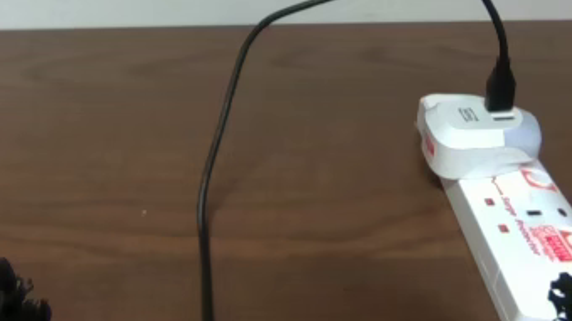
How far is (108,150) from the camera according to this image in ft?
1.389

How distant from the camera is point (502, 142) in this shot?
0.332 meters

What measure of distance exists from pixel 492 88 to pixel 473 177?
0.057 metres

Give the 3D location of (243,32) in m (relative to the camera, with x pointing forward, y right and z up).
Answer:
(0.590, -0.047, 0.141)

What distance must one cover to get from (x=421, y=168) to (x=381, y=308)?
12.5 cm

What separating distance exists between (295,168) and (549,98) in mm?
231

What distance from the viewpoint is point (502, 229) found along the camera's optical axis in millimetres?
309

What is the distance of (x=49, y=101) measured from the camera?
0.486 metres

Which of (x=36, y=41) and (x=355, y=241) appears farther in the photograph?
(x=36, y=41)

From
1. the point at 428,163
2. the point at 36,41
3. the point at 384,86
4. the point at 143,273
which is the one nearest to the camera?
the point at 143,273

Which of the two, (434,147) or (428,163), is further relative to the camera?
(428,163)

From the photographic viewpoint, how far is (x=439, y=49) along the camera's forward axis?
536 mm

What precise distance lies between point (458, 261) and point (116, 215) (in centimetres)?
21.6

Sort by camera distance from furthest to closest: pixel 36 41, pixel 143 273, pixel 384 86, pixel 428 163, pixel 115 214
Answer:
pixel 36 41 → pixel 384 86 → pixel 428 163 → pixel 115 214 → pixel 143 273

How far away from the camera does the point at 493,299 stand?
29.9 cm

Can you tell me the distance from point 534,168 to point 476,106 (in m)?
0.052

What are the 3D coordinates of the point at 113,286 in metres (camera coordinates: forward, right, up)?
(0.318, -0.098, -0.071)

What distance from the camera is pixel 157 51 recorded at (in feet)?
1.842

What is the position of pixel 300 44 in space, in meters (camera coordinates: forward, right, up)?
(0.559, 0.015, 0.121)

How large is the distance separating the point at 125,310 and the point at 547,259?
0.740ft

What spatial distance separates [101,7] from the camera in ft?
1.976

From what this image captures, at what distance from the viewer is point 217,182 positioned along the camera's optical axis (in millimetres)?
386

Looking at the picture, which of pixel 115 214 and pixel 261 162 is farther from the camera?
pixel 261 162
